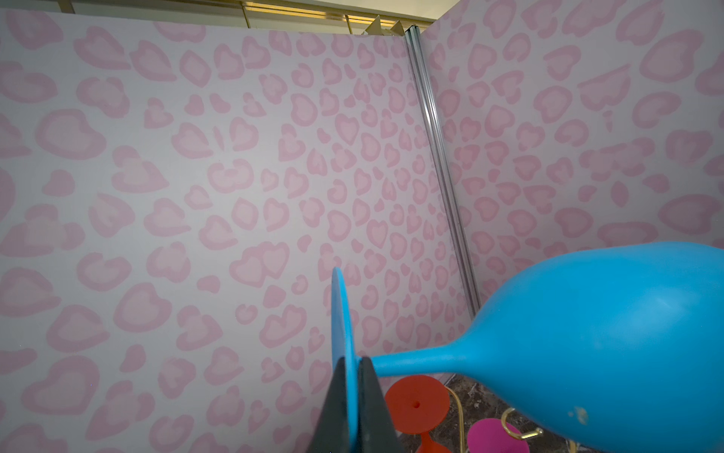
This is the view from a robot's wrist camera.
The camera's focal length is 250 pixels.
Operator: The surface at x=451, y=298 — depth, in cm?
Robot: About 82.4 centimetres from the camera.
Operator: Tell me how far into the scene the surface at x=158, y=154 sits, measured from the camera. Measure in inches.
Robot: That's 17.0 inches.
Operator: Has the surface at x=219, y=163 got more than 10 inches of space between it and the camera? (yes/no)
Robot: yes
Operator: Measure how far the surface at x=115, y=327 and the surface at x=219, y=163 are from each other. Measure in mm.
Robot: Somewhere around 296 millimetres.
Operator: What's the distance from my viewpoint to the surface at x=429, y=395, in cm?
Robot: I'd estimate 29.1 centimetres.
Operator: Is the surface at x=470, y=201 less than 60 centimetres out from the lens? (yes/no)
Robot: no
